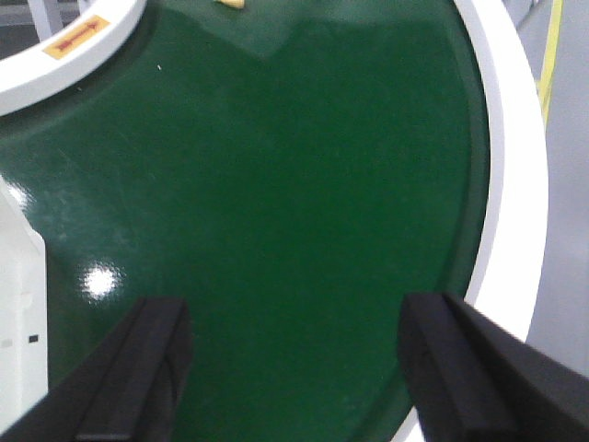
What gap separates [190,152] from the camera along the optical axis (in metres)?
0.51

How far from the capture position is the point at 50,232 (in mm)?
435

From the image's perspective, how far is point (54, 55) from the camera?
0.50 m

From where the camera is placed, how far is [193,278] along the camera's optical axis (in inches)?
17.41

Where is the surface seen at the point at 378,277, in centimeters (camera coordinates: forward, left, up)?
(48.8, -8.8, -7.6)

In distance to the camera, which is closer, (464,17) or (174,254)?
(174,254)

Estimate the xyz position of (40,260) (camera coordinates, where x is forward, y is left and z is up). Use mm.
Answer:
(414, 231, -48)

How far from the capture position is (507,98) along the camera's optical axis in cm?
63.8

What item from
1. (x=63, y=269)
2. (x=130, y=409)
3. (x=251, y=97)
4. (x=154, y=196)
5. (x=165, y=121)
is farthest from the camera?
(x=251, y=97)

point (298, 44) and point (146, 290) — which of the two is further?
point (298, 44)

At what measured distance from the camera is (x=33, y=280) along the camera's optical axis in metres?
0.40

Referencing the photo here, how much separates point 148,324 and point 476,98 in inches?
26.34

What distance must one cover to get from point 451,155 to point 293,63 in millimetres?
246

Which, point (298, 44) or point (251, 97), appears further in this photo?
point (298, 44)

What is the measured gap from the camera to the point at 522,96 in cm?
64.4

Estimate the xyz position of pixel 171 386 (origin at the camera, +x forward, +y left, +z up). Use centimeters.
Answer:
(9.7, 2.6, -3.8)

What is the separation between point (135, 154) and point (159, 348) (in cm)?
43.8

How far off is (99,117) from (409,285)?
1.271 feet

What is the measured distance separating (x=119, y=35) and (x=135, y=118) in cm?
12.3

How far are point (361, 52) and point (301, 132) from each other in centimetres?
19.4

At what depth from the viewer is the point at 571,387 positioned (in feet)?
0.24

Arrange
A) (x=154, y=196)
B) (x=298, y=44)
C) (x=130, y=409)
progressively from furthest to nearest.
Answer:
(x=298, y=44) > (x=154, y=196) > (x=130, y=409)

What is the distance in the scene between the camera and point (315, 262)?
47.9 centimetres
